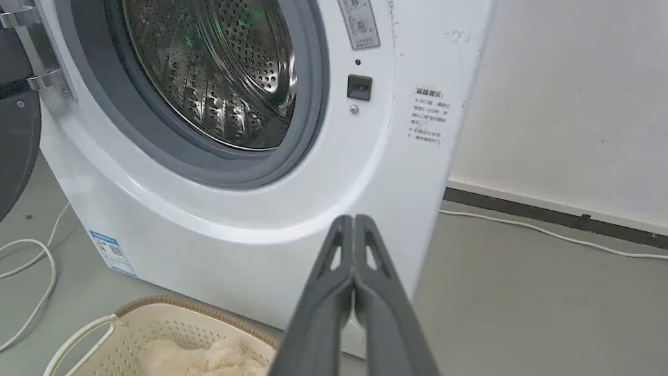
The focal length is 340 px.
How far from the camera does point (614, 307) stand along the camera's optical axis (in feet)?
2.218

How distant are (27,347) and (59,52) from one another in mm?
540

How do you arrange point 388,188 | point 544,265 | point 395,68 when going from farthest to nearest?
point 544,265 > point 388,188 > point 395,68

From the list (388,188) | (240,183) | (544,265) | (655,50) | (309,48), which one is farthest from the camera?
(544,265)

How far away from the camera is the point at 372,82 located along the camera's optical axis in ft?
1.031

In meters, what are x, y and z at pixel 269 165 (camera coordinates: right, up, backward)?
(-0.077, 0.027, -0.412)

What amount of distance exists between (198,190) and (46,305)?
493 mm

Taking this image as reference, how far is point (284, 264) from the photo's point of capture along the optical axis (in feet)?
1.587

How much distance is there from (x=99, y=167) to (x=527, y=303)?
82.6cm

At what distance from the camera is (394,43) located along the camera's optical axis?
274mm

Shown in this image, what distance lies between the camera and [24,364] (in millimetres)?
580

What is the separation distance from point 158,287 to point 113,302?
88 millimetres

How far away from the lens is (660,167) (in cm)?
71.9

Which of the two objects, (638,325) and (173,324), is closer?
(173,324)

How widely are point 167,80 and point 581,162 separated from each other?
2.890 feet

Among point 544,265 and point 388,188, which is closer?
point 388,188

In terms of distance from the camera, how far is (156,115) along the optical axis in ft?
1.681

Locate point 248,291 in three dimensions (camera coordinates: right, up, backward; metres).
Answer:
(-0.142, -0.172, -0.561)

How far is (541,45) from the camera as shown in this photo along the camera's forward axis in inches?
27.24

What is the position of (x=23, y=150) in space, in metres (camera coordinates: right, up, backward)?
(-0.407, 0.049, -0.446)

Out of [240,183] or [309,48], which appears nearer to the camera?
[309,48]

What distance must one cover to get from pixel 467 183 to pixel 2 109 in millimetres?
923

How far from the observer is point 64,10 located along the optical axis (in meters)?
0.396
